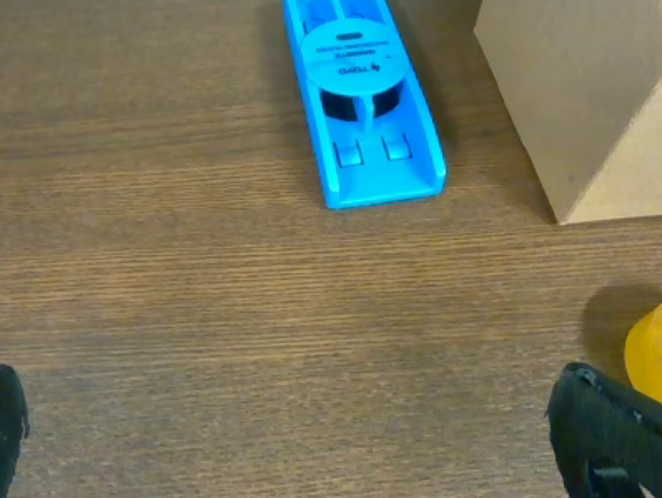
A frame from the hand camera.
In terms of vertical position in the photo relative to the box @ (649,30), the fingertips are further down.
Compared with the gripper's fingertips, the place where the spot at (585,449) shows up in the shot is lower.
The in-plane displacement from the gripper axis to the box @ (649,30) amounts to 112 millimeters right and 46 millimeters up.
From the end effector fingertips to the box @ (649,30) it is 159 millimeters.
